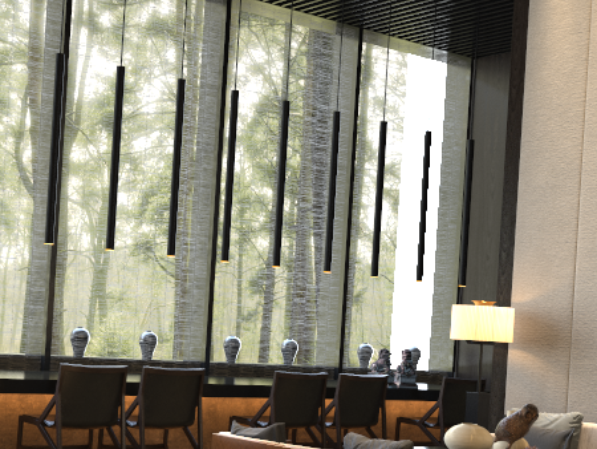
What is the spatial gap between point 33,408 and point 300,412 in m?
1.81

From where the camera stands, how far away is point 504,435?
5.45 metres

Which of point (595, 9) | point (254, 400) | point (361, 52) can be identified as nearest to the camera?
point (595, 9)

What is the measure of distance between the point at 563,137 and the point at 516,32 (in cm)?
80

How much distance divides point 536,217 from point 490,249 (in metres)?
4.33

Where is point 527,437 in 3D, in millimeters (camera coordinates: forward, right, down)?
(6393, 1250, 1164)

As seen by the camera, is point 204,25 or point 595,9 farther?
point 204,25

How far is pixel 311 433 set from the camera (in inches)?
324

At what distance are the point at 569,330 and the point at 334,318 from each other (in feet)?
13.4

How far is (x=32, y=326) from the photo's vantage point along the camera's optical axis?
8.98 m

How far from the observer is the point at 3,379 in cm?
711

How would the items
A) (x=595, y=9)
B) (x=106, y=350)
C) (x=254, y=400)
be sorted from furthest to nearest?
(x=106, y=350), (x=254, y=400), (x=595, y=9)

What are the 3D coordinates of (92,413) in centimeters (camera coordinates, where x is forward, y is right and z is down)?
(704, -126, 115)

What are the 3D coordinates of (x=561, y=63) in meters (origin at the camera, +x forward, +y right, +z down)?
(7.29, 1.59, -0.97)

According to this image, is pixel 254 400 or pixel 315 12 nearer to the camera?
pixel 254 400

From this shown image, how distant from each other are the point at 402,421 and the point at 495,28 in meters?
3.85

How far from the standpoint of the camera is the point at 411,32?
1115cm

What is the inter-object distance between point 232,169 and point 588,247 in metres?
2.83

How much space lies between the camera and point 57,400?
6.87m

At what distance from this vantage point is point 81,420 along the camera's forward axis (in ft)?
23.0

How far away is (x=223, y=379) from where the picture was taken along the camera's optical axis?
892 centimetres

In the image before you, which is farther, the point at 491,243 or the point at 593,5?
the point at 491,243

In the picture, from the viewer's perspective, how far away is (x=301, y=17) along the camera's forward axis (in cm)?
1083
